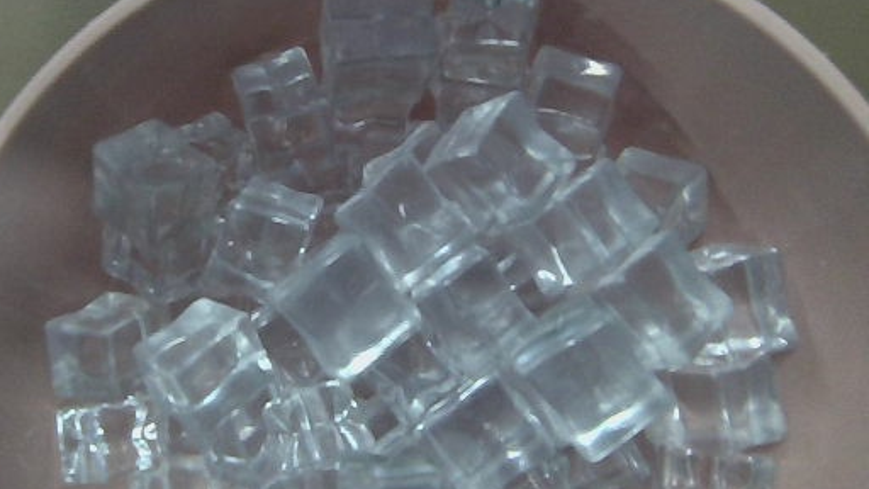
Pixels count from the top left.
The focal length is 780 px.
More than 3.1 centimeters wide: is that true of the ice seen at (90, 340)? Answer yes or no.

No.

What's the depth of the ice seen at (90, 340) in this frame? Roughly is fine.

19 centimeters.

